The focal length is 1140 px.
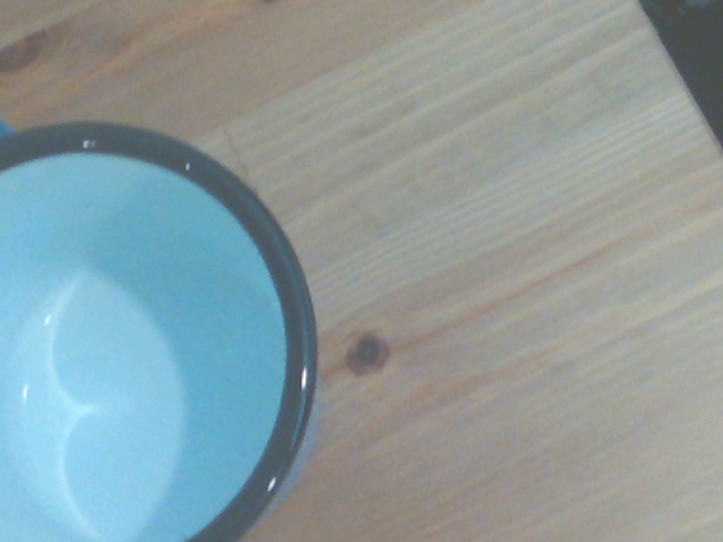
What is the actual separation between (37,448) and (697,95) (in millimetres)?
413

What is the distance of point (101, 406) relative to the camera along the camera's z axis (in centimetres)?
29.7

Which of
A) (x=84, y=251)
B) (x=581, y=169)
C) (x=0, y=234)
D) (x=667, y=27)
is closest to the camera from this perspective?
(x=0, y=234)

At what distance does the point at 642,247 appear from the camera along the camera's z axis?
299 mm

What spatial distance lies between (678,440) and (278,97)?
139 mm

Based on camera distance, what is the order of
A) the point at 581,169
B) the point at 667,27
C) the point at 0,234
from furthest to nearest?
the point at 667,27 → the point at 581,169 → the point at 0,234

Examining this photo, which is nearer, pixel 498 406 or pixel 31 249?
pixel 31 249

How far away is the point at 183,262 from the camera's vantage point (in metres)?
0.276

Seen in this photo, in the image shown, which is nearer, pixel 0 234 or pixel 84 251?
pixel 0 234

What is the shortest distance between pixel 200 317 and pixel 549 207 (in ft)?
0.313

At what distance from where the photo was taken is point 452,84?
1.017ft

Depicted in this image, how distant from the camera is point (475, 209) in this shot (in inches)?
11.93

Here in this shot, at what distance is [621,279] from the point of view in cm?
29.7

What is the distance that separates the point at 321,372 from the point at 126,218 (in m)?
0.068

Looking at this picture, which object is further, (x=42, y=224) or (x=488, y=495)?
(x=488, y=495)

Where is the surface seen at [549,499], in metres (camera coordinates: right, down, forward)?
(0.047, 0.058, 0.288)

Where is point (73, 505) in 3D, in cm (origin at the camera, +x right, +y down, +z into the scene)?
(-7.2, 5.9, 29.0)

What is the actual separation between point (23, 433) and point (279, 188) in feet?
0.295

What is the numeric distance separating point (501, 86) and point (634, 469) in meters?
0.107

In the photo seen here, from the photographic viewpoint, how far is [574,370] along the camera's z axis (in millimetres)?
294

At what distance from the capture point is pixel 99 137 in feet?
0.745

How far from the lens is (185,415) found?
295 millimetres

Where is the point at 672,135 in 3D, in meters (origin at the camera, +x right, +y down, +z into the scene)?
(0.083, -0.036, 0.304)
